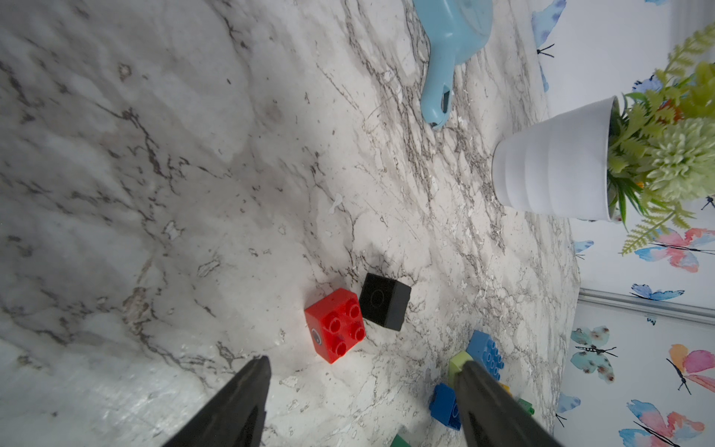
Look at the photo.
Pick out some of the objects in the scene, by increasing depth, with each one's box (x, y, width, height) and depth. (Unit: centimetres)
red toy block: [305, 288, 61, 76], 16.0 cm
black toy block: [359, 273, 52, 58], 18.4 cm
light blue plastic scoop: [413, 0, 80, 128], 23.1 cm
blue toy block: [429, 383, 32, 47], 25.6 cm
blue toy block: [465, 330, 39, 51], 30.9 cm

